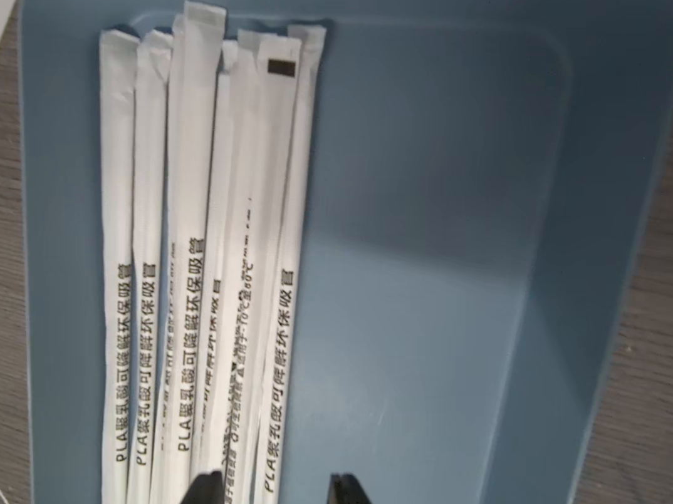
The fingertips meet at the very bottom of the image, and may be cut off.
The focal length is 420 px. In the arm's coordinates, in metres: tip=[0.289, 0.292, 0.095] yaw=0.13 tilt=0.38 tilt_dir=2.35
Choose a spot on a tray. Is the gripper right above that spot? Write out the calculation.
Tray: at (452, 267)
Spot straight below the gripper: (335, 357)
Gap right in the picture ≈ 0.042 m
Gap up in the picture ≈ 0.037 m
Picture right, in the arm's axes = (cos(yaw), sin(yaw)) = (cos(0.13), sin(0.13)) = (0.992, 0.130)
Picture up, in the arm's axes = (-sin(yaw), cos(yaw)) = (-0.130, 0.992)
Move = gap right · picture right + gap up · picture up = 0.042 · (0.992, 0.130) + 0.037 · (-0.130, 0.992) = (0.037, 0.042) m
New position = tip + move = (0.289, 0.292) + (0.037, 0.042) = (0.326, 0.334) m
Distance to move = √(0.037² + 0.042²) = 0.056 m
Lined up (within 0.02 m)? 0.056 ≥ 0.02, so no
